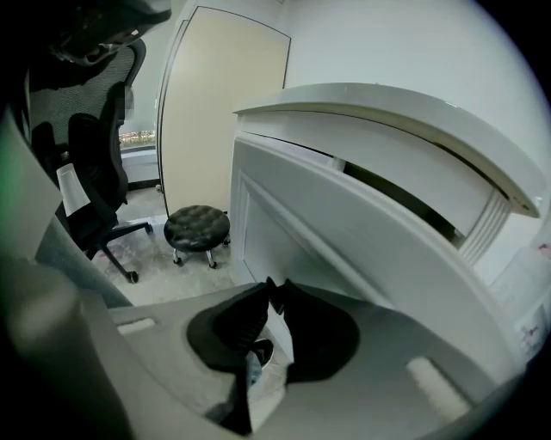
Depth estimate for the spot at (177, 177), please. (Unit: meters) 0.746
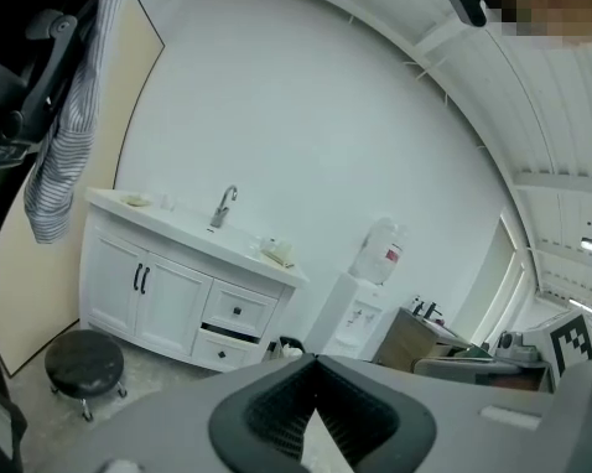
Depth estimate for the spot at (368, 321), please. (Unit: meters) 1.097
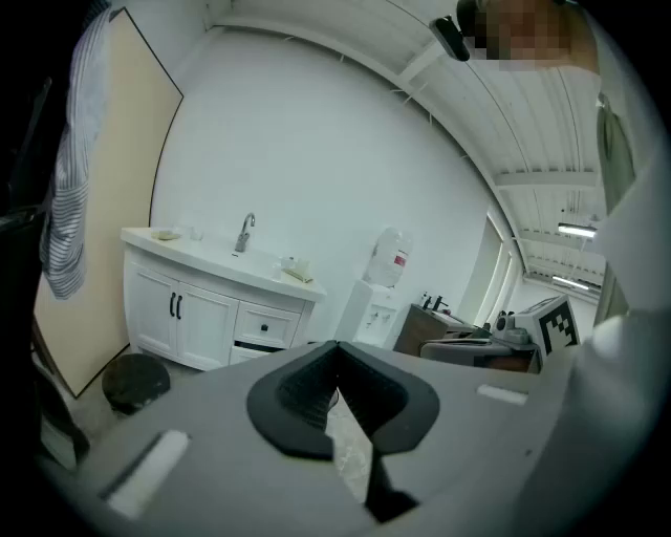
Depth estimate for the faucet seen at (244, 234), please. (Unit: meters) 0.883
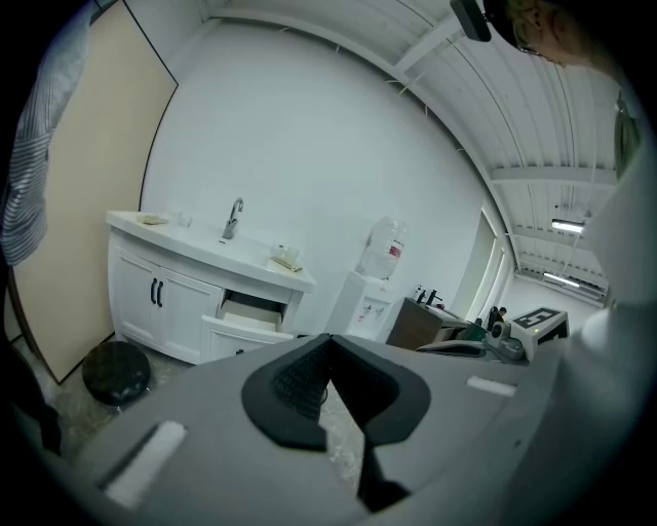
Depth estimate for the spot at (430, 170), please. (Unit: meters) 1.282
